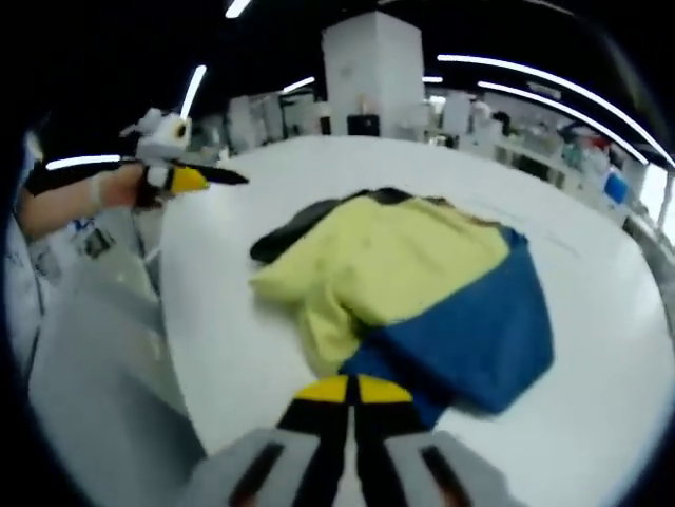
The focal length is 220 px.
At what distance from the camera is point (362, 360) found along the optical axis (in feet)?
0.524

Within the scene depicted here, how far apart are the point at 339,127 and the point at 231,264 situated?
3.180 m

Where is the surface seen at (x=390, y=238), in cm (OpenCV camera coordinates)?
(6.0, -4.8, 29.9)

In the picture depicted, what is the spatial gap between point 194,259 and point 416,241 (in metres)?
0.367

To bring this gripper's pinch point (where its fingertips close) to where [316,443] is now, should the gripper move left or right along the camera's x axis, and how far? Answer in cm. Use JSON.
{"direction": "left", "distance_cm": 2.1}

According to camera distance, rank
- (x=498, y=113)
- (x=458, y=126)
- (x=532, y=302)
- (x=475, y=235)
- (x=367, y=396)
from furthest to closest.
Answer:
(x=498, y=113) → (x=458, y=126) → (x=475, y=235) → (x=532, y=302) → (x=367, y=396)

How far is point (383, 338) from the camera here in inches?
6.01

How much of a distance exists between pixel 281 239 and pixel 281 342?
15.6 centimetres

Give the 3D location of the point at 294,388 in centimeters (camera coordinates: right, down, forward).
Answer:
(-4.4, 9.6, 16.3)

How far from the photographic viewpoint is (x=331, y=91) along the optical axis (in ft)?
7.771

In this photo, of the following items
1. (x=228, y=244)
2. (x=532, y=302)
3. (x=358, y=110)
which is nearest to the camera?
(x=532, y=302)

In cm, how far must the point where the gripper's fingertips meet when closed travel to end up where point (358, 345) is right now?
4.4

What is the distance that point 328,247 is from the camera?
0.279 meters

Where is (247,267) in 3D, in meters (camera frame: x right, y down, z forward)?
(-0.141, -0.008, 0.289)

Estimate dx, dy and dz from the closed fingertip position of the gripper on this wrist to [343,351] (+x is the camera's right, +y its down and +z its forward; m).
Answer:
(-0.015, 0.007, 0.041)

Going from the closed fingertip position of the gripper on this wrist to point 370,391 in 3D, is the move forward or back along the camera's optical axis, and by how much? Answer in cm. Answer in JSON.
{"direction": "back", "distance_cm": 3.3}

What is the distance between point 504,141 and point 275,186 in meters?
2.498

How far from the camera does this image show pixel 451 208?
1.200 ft

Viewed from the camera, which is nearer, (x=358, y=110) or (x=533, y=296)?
(x=533, y=296)

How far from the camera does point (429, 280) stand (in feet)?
0.747

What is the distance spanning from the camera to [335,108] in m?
2.517

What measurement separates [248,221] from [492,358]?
17.48 inches

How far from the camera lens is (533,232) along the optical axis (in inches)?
12.23

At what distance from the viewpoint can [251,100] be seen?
4161mm

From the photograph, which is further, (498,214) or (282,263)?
(498,214)

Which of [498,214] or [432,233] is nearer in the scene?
[432,233]

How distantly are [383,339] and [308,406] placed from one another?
0.274 ft
